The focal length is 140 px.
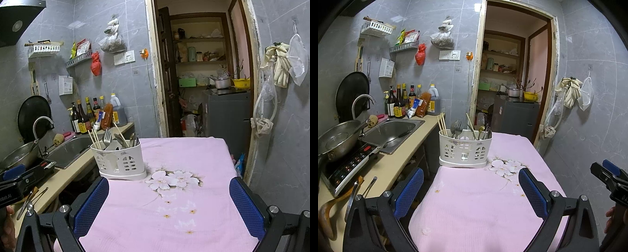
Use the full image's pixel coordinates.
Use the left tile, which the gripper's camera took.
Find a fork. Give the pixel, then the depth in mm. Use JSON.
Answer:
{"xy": [107, 136], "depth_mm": 484}

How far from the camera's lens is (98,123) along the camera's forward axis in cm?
103.9

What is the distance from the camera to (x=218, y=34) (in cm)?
169.5

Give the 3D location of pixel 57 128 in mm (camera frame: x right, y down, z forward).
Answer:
(-789, 6, 968)

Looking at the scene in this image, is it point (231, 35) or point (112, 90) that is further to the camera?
point (231, 35)

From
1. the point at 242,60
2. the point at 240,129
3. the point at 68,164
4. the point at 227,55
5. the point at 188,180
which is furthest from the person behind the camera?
the point at 227,55

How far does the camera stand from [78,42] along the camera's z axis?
39.64 inches

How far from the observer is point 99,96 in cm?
113.8

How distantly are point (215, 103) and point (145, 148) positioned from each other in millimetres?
897

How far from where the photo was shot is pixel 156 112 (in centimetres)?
105.4

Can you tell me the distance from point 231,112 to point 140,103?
0.852m

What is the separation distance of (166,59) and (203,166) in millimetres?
1510

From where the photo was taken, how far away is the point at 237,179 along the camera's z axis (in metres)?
0.090

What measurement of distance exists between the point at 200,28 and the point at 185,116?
1451 millimetres

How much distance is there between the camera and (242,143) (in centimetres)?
129.2

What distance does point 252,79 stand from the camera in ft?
2.668

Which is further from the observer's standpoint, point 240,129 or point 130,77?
point 240,129

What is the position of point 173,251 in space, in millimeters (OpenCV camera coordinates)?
(31, 256, 211)
